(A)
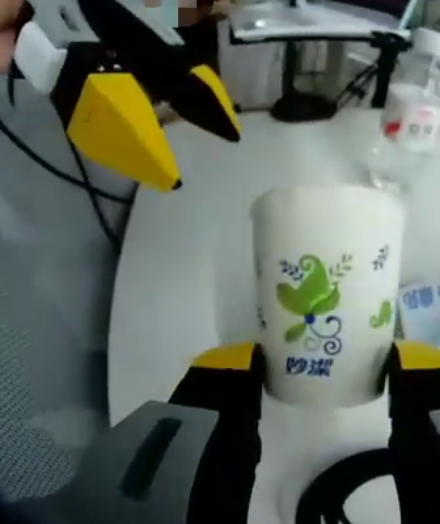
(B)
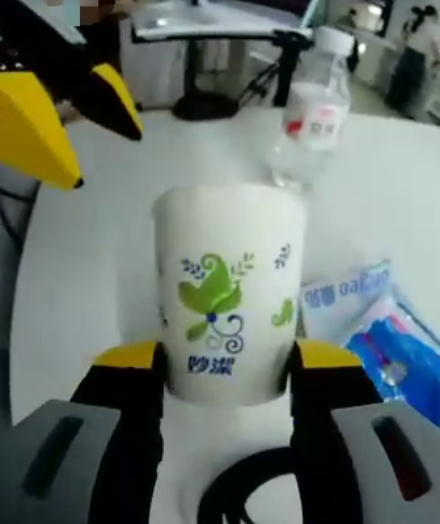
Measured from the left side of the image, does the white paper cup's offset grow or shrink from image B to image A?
grow

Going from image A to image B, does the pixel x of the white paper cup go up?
no

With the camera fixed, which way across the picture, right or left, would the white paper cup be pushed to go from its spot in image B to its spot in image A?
right

